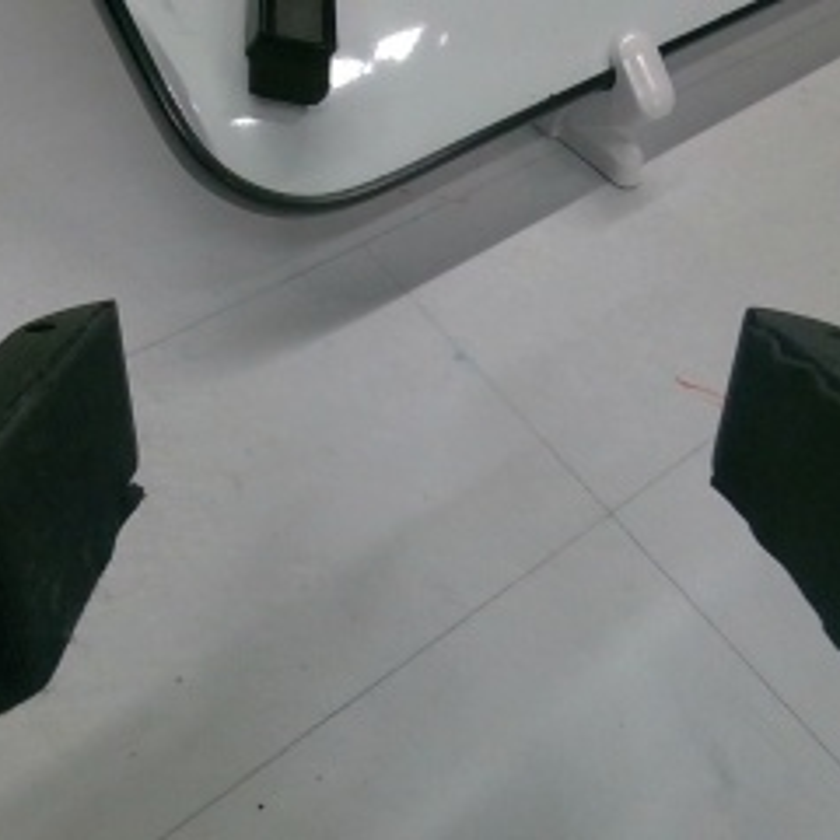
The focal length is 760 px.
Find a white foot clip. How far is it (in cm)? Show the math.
Location: (596, 124)
Opposite edges: (584, 160), (661, 56)
Size in the image = √((661 - 584)² + (160 - 56)²) = 129 px
Physical size ≈ 3.3 cm
Distance = focal length · physical size / size in the image = 760 · 3.3 / 129 = 19.4 cm
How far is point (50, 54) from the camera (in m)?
0.234
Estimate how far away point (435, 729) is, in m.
0.136
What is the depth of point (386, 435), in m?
0.168
